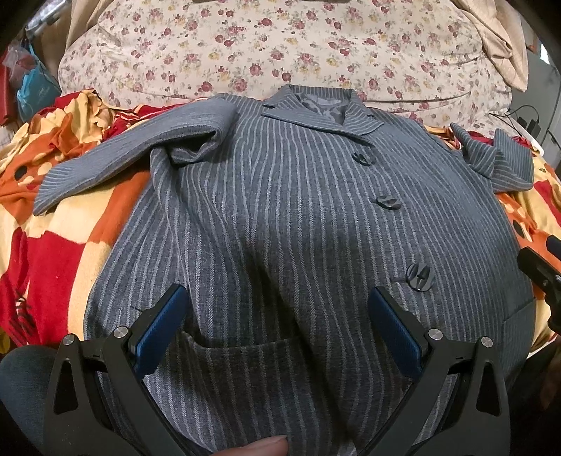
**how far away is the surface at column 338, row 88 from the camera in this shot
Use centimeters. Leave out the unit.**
36.9

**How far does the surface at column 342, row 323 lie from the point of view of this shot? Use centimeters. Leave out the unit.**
9.9

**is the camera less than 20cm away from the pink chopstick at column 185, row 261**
No pink chopstick in view.

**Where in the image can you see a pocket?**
column 246, row 354

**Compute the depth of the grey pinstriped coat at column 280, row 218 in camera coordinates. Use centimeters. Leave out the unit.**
14.5

